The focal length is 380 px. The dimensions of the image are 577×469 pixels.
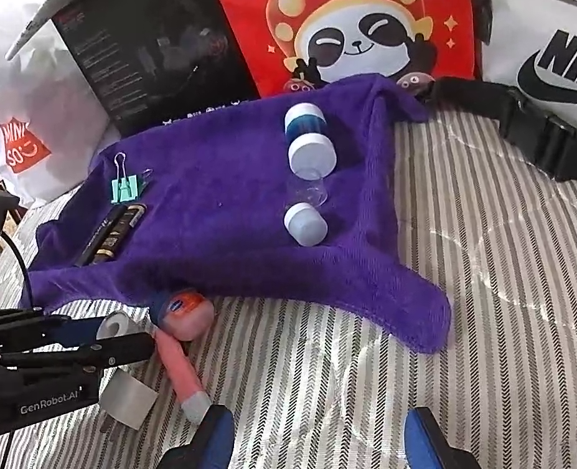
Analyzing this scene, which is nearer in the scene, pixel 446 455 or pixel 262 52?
pixel 446 455

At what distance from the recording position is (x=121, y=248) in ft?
1.092

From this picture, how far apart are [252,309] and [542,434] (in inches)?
7.23

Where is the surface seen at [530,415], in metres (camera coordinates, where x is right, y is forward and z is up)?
(0.116, 0.140, -0.081)

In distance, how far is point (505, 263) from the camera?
20.4 cm

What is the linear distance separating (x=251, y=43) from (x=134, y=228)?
215 mm

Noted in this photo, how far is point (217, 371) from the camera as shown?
0.711 ft

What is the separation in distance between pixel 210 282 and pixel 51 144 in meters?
0.358

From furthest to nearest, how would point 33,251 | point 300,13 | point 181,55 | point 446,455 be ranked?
point 33,251, point 181,55, point 300,13, point 446,455

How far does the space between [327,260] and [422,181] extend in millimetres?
121

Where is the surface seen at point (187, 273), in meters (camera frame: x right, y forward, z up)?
(-0.065, 0.239, -0.023)

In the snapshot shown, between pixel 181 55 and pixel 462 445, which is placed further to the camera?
pixel 181 55

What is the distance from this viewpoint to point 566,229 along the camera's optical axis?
206mm

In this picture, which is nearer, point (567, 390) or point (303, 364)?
point (567, 390)

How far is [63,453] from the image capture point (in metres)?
0.209

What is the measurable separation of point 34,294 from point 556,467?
1.377ft

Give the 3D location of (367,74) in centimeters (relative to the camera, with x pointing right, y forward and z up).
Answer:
(6.8, 32.5, 15.0)

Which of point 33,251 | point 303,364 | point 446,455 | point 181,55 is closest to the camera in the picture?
point 446,455

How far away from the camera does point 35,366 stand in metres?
0.157

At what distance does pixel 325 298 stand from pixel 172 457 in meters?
0.147

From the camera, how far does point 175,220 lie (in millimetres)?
330

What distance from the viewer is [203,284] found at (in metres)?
0.242

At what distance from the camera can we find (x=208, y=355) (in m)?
0.225
